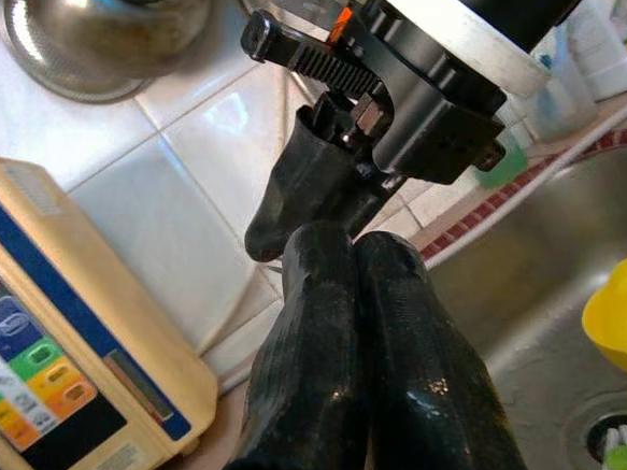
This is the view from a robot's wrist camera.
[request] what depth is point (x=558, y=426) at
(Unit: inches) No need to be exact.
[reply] Maybe 15 inches.
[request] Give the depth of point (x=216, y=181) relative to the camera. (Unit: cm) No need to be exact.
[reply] About 52 centimetres.
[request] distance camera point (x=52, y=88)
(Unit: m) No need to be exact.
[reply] Its depth is about 0.47 metres.
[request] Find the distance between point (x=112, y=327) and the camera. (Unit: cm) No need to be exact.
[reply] I'd estimate 34 centimetres.
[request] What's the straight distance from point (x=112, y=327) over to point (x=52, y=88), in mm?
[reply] Somewhere around 292 millimetres.
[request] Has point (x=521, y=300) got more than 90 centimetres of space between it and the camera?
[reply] no
